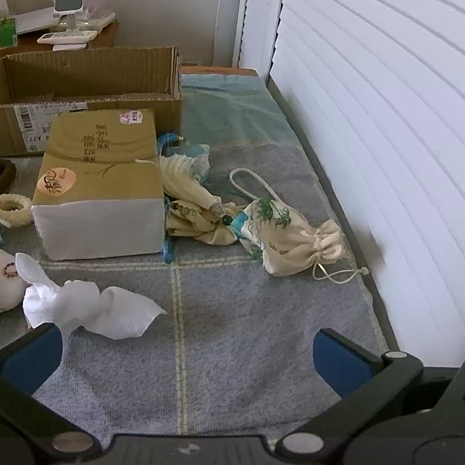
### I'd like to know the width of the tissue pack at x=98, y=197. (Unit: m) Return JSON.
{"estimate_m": 0.093}

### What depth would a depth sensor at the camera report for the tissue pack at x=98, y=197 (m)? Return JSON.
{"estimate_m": 0.263}

